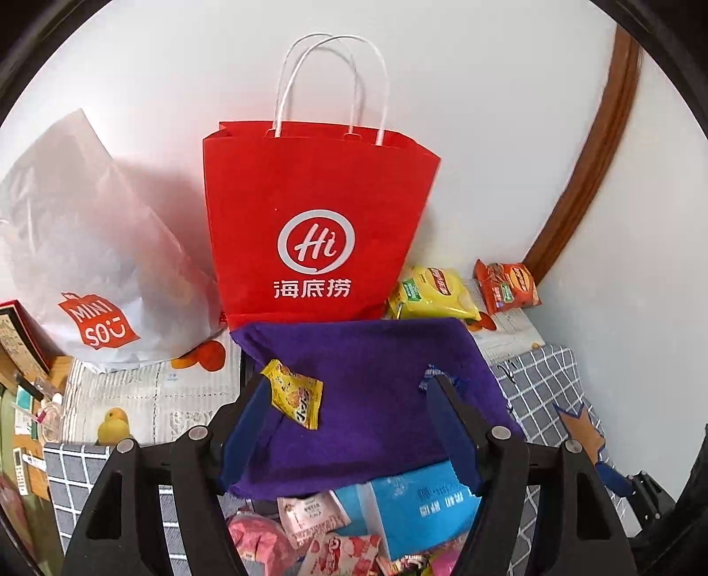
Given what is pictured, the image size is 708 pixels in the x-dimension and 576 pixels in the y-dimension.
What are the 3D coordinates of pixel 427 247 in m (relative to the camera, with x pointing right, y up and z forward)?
(0.147, 0.114, 0.489)

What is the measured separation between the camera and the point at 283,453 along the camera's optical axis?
10.35 inches

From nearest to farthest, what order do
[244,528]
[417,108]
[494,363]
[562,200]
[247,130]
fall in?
[244,528], [247,130], [417,108], [494,363], [562,200]

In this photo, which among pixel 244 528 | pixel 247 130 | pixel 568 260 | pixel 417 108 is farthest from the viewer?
pixel 568 260

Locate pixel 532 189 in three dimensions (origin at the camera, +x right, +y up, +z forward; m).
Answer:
(0.382, 0.247, 0.434)

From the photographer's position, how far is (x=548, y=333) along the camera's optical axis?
0.582 metres

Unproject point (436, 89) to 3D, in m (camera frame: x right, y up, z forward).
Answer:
(0.116, 0.290, 0.261)

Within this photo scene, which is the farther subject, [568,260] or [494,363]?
[568,260]

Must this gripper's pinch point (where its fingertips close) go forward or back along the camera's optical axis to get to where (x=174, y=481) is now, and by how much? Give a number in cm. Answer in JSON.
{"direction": "back", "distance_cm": 8.0}

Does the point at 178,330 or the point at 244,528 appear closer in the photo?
the point at 244,528

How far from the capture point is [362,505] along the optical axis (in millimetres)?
236

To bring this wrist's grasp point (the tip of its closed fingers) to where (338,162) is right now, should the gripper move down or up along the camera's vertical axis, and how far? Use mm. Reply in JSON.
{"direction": "up", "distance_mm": 167}

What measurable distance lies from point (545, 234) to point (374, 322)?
0.510 metres

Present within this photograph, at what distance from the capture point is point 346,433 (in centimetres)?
29.7

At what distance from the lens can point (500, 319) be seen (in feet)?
1.672

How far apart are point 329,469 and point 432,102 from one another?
18.43 inches

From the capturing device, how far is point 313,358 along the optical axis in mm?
360

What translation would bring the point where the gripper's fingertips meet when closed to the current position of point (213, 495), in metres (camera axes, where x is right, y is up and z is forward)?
(-0.036, -0.014, -0.078)

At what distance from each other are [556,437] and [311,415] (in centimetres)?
40.2

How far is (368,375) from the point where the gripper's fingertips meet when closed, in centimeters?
23.6

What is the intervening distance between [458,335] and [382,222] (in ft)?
0.761

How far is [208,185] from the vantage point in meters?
0.202

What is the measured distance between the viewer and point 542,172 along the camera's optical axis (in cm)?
40.1

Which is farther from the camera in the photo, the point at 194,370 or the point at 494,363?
the point at 494,363

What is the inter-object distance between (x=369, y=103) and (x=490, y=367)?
42.6 centimetres

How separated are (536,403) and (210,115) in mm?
629

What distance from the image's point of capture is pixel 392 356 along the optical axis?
0.385m
